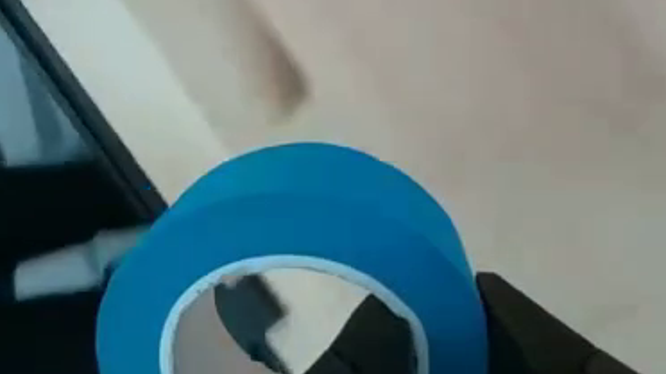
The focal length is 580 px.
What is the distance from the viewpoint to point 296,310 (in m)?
0.245

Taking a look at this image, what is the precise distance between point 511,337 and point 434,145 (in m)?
0.126

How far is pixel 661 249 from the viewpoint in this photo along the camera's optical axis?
0.551 feet

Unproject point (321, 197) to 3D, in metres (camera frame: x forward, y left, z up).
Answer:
(0.081, 0.001, -0.002)

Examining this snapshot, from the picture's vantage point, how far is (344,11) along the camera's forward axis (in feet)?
0.652

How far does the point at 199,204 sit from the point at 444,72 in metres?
0.123

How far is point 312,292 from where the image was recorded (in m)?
0.239

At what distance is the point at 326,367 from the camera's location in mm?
69

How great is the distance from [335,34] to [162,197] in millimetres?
116

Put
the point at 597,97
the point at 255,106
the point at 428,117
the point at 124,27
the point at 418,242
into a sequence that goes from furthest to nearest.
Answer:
the point at 124,27
the point at 255,106
the point at 428,117
the point at 597,97
the point at 418,242

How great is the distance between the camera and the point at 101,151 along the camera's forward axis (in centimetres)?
27.5

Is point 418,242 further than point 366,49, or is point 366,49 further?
point 366,49

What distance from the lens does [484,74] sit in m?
0.181

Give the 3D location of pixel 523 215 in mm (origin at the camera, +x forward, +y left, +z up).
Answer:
(187, -63, -9)

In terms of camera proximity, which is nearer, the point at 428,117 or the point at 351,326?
the point at 351,326

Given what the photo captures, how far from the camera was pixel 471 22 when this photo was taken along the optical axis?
0.178m

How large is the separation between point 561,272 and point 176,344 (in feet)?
0.451
